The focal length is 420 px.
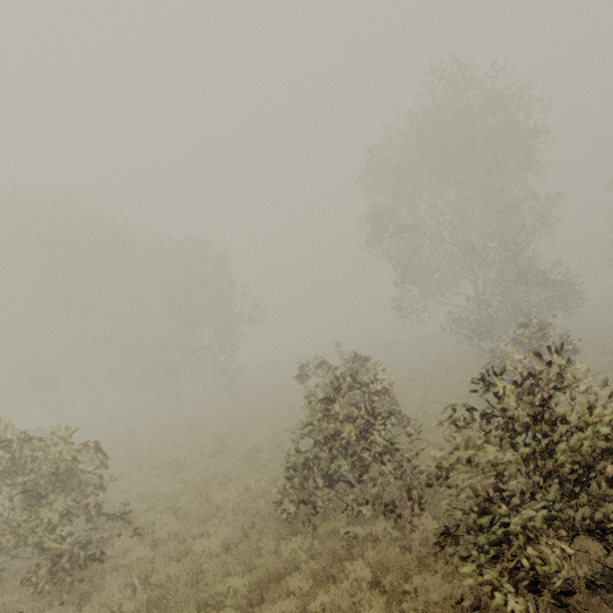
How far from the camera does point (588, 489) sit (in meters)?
4.62

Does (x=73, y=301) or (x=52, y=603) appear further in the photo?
(x=73, y=301)

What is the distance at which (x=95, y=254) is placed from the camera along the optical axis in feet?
104

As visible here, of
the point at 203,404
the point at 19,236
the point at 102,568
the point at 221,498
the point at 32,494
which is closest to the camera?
the point at 32,494

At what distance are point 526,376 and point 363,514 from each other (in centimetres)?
461

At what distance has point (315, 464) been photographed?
29.8 ft

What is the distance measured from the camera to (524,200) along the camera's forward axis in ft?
92.9

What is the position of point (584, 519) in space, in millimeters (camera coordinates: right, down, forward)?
(3676, 2820, 5018)

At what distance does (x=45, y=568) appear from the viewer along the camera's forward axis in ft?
26.7

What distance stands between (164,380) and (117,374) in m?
5.27

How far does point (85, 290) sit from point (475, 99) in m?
26.7

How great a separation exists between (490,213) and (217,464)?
24701 millimetres

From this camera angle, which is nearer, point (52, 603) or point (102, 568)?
point (52, 603)

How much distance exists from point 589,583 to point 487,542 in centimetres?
172

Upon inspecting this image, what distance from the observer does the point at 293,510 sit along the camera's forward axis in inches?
348

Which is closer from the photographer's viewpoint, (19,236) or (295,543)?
(295,543)

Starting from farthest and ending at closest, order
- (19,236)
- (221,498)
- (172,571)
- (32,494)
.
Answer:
(19,236)
(221,498)
(32,494)
(172,571)

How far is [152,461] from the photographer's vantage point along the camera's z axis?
15771 millimetres

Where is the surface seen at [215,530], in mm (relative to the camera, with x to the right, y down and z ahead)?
(-2089, 5238, 9671)

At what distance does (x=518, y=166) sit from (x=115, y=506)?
26.0m

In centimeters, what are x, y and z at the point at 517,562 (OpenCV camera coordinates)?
(256, 311, 465)

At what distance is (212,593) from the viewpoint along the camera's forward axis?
7.13 metres

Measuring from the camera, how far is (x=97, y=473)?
10.3 meters
